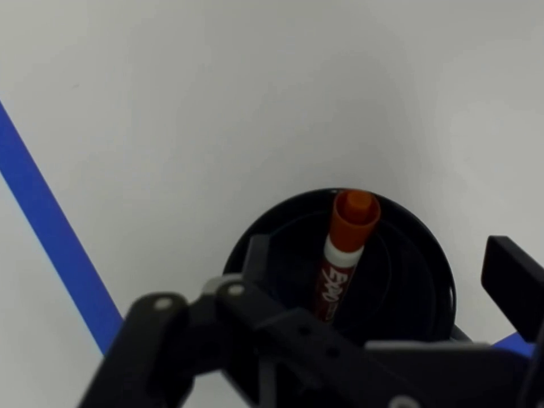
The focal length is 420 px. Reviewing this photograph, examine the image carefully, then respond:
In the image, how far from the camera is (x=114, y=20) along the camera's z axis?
0.893 ft

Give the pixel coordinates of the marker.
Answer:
(342, 255)

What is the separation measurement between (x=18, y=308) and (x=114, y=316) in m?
0.064

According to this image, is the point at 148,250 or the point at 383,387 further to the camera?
the point at 148,250

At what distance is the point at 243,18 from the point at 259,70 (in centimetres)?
3.4

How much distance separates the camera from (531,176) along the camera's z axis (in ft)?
0.817

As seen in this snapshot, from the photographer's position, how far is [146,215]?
275 mm

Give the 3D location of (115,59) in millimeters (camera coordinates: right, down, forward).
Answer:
(-100, -93, 273)

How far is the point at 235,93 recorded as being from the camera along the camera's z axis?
0.873 ft

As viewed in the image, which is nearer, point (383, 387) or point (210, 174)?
point (383, 387)

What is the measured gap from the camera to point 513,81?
0.248m

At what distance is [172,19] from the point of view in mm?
269

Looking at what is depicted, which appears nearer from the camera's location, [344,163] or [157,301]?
[157,301]

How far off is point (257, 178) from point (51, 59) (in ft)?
0.502

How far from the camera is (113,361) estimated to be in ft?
0.299

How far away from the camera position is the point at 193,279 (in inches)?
10.77

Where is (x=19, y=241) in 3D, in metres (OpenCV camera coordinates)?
(-0.165, 0.024, 0.284)

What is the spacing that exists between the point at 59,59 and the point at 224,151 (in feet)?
0.400
